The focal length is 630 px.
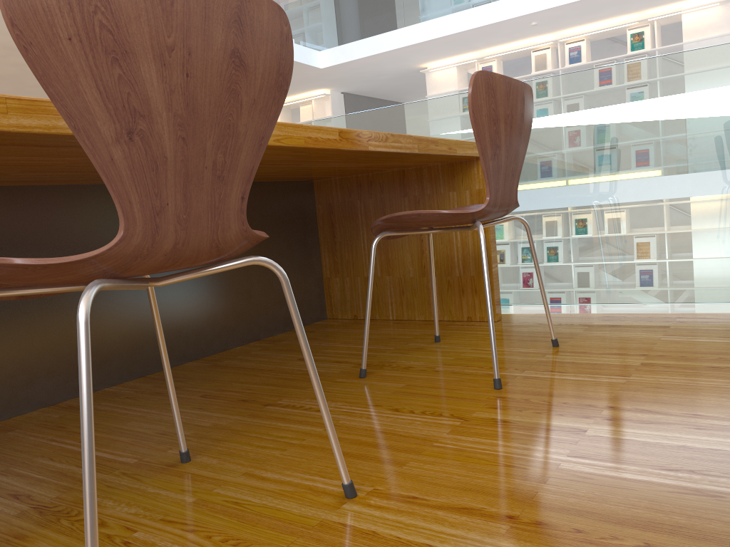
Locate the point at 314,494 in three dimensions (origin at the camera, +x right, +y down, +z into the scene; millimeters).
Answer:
(-76, 330, 941)

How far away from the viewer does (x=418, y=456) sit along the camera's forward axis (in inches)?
41.2

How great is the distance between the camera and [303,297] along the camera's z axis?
7.98 feet

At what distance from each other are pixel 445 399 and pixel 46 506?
0.76 meters

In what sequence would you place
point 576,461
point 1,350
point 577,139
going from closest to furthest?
point 576,461 < point 1,350 < point 577,139

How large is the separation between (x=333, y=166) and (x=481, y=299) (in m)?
0.70

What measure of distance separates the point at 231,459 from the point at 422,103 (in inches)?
62.7

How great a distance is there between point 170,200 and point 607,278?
5.61 feet

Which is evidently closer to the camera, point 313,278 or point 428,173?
point 428,173

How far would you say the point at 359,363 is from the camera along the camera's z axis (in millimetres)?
1739

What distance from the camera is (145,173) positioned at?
676mm

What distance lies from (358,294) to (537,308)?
5125 mm

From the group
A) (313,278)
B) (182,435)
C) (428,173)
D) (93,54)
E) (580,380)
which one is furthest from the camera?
(313,278)

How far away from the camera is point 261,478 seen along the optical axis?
40.1 inches

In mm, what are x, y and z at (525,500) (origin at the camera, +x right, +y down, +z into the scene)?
(218, 309, 861)

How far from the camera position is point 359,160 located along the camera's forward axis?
177cm

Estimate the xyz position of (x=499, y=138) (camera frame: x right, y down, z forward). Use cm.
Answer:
(31, -31, 145)

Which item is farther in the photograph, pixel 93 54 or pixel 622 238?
pixel 622 238

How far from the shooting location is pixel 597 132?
2.04m

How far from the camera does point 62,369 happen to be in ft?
5.35

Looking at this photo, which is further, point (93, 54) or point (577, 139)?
point (577, 139)

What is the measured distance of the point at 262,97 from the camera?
0.81 m

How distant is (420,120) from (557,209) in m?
0.60
